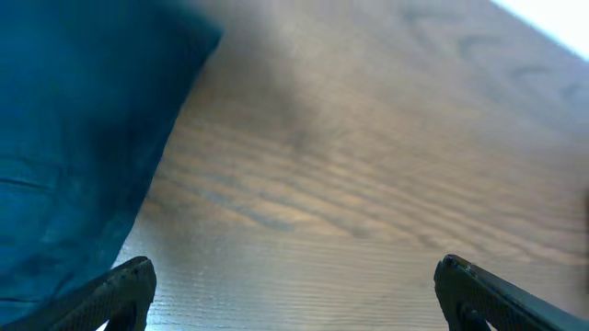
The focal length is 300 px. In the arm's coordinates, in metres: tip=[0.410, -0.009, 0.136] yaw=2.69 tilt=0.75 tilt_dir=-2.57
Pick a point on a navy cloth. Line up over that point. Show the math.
Navy cloth: pixel (103, 58)
Going straight down, the gripper lands at: (212, 238)
Error right in the picture ~ -0.073 m
Error up in the picture ~ 0.103 m
Picture right, in the arm's axes = (cos(yaw), sin(yaw)) = (cos(2.69), sin(2.69)) = (-0.900, 0.436)
Picture up, in the arm's axes = (-sin(yaw), cos(yaw)) = (-0.436, -0.900)
Move = error right * picture right + error up * picture up = -0.073 * (-0.900, 0.436) + 0.103 * (-0.436, -0.900) = (0.021, -0.125) m
Target = tip + move = (0.410, -0.009) + (0.021, -0.125) = (0.431, -0.134) m
Distance to move = sqrt(0.021**2 + (-0.125)**2) = 0.127 m
Lined up before moving (within 0.02 m)? 0.127 >= 0.02, so no
